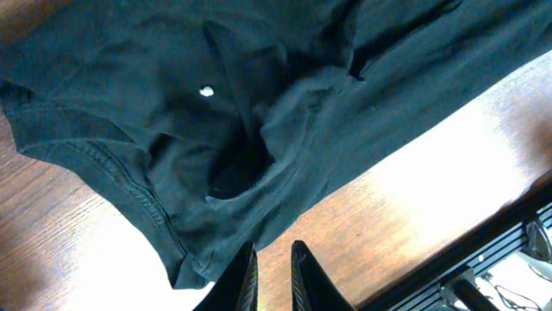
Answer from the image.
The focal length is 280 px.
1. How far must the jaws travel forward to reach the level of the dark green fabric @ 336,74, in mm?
118
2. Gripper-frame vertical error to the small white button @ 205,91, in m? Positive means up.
0.033
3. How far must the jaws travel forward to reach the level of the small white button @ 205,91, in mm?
99
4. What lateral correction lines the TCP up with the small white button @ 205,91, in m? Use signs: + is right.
-0.043
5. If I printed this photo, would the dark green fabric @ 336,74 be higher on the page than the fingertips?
yes
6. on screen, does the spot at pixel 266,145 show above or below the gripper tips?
above
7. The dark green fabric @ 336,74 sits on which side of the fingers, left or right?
right
